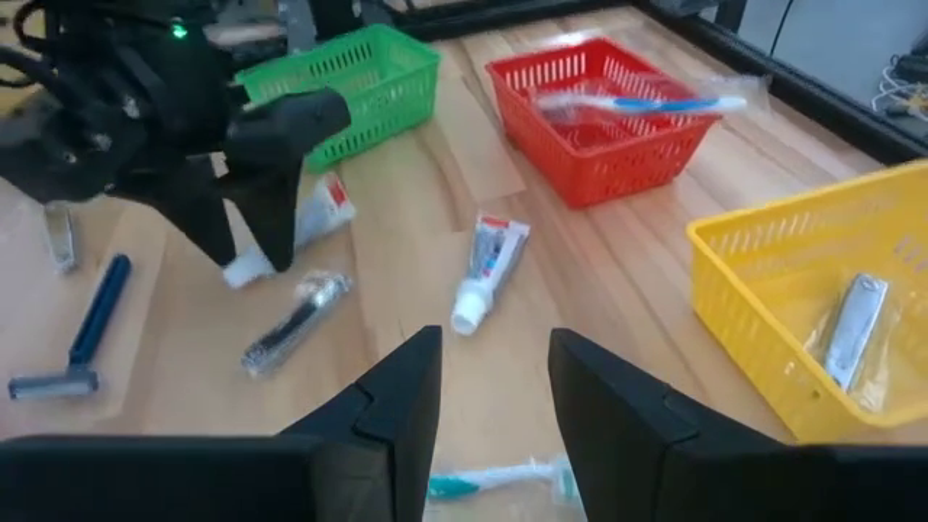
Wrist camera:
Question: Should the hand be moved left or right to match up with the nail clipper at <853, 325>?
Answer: Pretty sure it's right.

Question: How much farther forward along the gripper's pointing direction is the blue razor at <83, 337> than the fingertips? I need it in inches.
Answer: 6.0 in in the pointing direction.

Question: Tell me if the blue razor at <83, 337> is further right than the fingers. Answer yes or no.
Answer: no

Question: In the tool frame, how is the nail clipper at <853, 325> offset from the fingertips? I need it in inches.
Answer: Measured from the fingertips in the end effector's frame, the nail clipper at <853, 325> lies 7.5 in to the right, 2.3 in down and 4.6 in forward.

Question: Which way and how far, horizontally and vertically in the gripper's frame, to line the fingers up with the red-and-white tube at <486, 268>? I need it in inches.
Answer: Move 0.2 in to the right and 1.8 in down.

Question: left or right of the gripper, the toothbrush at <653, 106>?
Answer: The answer is right.

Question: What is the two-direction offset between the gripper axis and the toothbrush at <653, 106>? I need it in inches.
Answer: The in-plane displacement from the gripper axis to the toothbrush at <653, 106> amounts to 4.8 in to the right and 1.7 in up.

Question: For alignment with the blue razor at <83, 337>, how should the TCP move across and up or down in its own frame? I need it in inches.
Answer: To line the gripper up with the blue razor at <83, 337> in its own frame, it should move 9.5 in to the left and 3.4 in down.

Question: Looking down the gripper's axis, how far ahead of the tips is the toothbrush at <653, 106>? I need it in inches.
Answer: About 9.7 in along the axis.

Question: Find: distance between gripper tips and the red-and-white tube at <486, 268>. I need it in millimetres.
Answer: The red-and-white tube at <486, 268> is 172 mm away.

